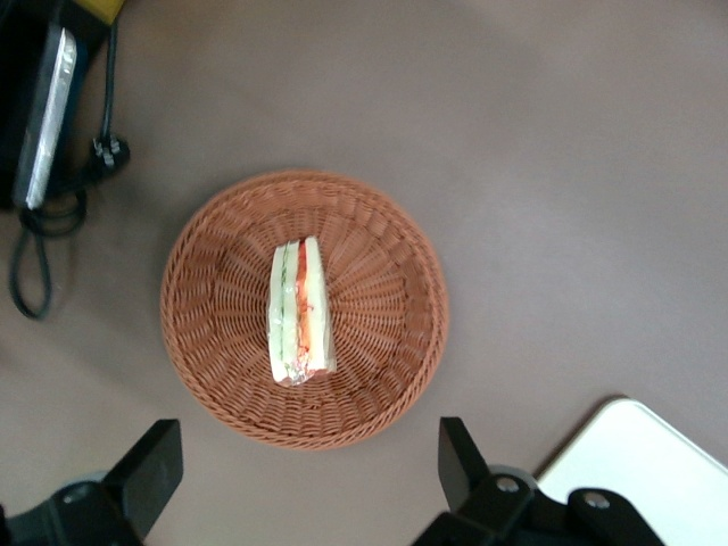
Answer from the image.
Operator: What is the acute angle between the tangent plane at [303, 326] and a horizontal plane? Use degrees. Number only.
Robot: 45
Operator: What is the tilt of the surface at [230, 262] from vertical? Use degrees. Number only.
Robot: 86
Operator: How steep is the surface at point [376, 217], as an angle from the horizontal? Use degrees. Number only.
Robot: 56
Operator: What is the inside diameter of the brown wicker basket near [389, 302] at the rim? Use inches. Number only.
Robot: 11
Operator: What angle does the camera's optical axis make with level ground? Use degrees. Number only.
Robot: 82
